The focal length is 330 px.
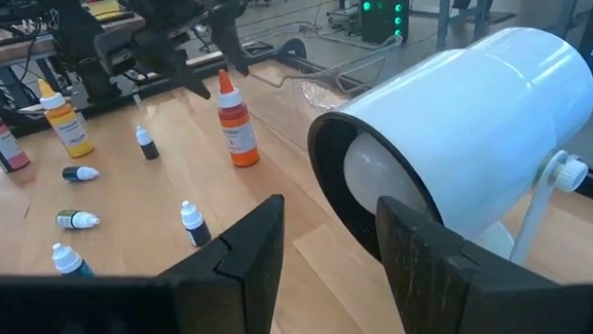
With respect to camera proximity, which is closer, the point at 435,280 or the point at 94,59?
the point at 435,280

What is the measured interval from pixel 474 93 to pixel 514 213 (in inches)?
7.15

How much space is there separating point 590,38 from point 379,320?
3.04 meters

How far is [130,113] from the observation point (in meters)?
0.61

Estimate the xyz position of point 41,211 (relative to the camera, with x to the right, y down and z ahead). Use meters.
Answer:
(-0.307, 0.053, 0.399)

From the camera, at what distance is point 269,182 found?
37.9cm

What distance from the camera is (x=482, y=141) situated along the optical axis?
0.502 feet

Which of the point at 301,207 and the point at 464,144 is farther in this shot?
the point at 301,207

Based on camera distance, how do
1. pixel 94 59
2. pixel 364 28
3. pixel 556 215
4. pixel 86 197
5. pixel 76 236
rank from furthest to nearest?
1. pixel 364 28
2. pixel 94 59
3. pixel 86 197
4. pixel 76 236
5. pixel 556 215

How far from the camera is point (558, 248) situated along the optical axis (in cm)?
25.6

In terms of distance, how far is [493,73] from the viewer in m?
0.17

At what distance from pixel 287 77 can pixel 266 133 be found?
8.24 inches

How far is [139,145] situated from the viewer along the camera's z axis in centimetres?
50.2

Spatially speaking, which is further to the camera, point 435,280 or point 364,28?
point 364,28

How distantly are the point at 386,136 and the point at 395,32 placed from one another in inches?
137.93

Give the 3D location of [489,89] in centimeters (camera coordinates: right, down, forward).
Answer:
(9.7, -3.9, 16.4)

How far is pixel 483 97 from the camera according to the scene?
0.531 ft

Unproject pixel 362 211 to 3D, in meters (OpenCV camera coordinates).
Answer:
(0.044, 0.030, 0.224)

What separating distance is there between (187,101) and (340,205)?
1.589ft

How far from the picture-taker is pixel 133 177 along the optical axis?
43.1 cm

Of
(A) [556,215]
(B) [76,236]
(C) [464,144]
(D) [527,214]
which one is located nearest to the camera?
(C) [464,144]

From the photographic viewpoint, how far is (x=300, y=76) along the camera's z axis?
0.62 meters

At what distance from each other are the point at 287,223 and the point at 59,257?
0.19m
